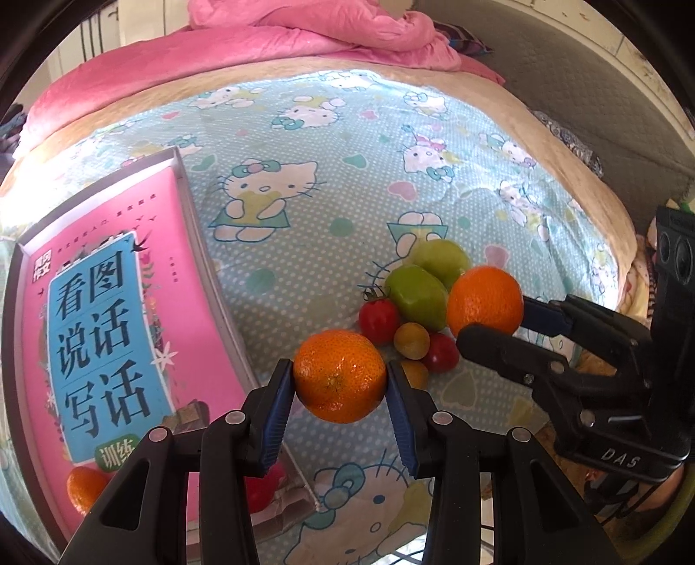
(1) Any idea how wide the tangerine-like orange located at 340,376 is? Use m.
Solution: 0.04
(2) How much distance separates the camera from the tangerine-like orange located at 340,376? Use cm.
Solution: 10
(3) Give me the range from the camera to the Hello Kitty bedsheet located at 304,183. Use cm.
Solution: 24
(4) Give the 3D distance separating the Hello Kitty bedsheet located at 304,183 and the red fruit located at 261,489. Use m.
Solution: 0.24
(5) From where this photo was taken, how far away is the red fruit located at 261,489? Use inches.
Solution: 4
